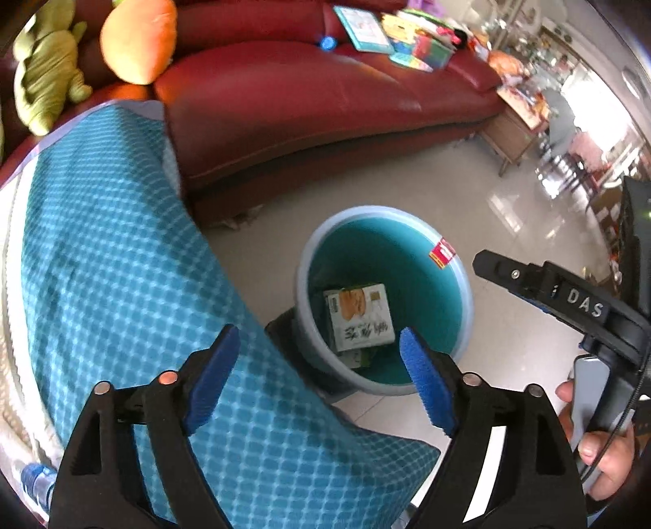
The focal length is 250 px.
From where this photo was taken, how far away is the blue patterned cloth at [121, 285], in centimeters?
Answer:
15.2 centimeters.
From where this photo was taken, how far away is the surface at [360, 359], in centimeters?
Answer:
41.1 centimeters.
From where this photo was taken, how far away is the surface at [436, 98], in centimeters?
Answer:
69.4 centimeters.
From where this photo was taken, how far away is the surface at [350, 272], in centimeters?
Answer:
42.3 centimeters.
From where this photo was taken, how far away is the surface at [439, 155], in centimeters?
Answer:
118.2 centimeters.
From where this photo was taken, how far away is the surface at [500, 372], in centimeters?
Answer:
70.8 centimeters.
